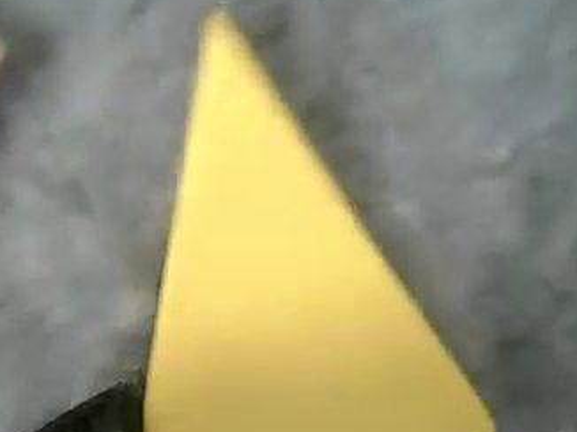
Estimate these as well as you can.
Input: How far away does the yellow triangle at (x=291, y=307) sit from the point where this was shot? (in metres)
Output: 0.103 metres
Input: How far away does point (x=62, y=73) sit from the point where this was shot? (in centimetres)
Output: 9.8 centimetres
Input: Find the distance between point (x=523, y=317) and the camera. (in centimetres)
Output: 11.6 centimetres
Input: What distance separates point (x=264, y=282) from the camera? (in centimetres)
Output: 10.2 centimetres
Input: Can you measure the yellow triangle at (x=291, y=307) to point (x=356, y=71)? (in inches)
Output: 1.2 inches
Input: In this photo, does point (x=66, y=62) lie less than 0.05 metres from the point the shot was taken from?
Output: no
